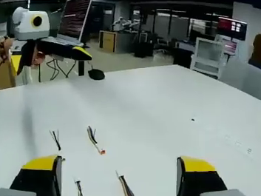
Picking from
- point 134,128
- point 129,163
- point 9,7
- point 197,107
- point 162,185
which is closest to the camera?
point 162,185

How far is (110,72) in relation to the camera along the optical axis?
796mm

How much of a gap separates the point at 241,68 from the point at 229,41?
2.180m

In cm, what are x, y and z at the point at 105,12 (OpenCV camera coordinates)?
(-90.1, -325.7, 525.7)

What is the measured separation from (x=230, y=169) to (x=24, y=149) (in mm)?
465

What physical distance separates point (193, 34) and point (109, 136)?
5.230 metres

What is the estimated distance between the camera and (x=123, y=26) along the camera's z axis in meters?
5.162

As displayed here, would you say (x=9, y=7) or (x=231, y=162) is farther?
(x=9, y=7)

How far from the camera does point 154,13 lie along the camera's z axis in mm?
5111

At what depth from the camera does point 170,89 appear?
2.227 feet

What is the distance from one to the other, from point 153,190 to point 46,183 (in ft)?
0.738

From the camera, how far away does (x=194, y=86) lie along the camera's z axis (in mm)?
764

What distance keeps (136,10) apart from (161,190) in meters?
6.106

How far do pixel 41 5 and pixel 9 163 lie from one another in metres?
6.547

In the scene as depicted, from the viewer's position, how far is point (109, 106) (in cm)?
49.2

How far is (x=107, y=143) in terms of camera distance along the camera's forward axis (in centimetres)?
34.2

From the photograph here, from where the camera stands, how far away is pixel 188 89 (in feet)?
2.344

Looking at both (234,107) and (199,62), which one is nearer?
(234,107)

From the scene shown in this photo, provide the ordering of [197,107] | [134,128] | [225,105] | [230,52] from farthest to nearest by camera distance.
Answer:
[230,52], [225,105], [197,107], [134,128]

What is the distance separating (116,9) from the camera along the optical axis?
5.327 meters

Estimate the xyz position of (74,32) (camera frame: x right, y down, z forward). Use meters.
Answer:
(-0.256, -0.301, 0.645)

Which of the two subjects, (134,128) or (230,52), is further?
(230,52)

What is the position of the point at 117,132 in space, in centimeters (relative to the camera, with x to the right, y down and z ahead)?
(-3.2, 8.5, 38.2)
